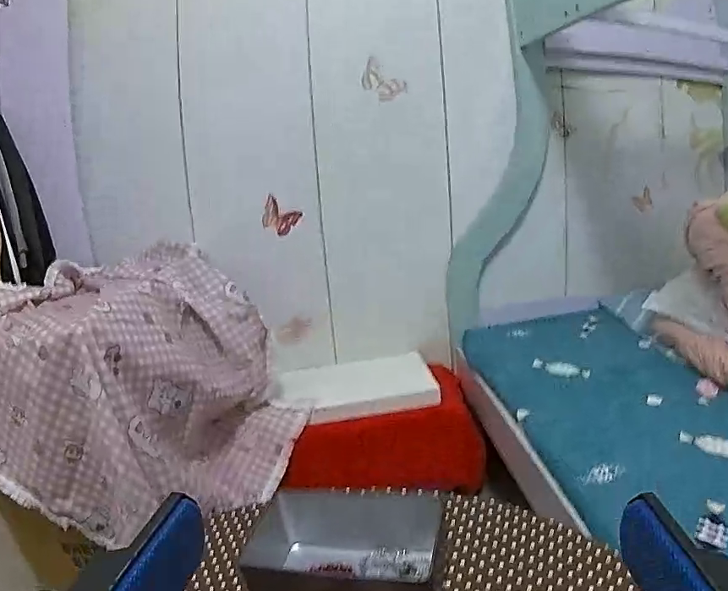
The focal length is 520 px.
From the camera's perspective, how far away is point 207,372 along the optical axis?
1.18 meters

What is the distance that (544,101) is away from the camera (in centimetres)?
151.8

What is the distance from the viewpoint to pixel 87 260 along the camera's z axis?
147.6 centimetres

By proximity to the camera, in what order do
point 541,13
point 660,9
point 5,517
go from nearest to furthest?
point 5,517 → point 541,13 → point 660,9

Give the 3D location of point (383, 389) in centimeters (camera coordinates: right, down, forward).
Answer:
(5.4, 26.6, 146.7)

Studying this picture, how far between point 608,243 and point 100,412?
1605 millimetres

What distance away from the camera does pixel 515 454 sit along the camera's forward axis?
114.8 centimetres

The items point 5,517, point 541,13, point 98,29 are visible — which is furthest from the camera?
point 98,29

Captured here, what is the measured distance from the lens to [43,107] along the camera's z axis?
132.2cm

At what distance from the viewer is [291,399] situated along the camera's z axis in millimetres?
1469

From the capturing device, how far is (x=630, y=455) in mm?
918

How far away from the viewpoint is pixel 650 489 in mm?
805

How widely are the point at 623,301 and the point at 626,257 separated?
173 millimetres

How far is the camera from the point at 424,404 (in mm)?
1413

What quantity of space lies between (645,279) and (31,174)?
6.900 feet

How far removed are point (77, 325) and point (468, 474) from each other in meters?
1.13

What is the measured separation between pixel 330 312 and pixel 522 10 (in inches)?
44.32

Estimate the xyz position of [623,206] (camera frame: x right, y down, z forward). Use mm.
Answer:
(888, -328, 1637)

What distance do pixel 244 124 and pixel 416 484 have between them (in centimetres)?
117.6

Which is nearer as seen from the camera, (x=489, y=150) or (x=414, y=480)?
(x=414, y=480)

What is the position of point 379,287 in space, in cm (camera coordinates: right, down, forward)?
(4.8, -2.7, 165.1)

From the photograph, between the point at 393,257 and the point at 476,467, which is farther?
the point at 393,257

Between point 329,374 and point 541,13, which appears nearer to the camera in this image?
point 541,13
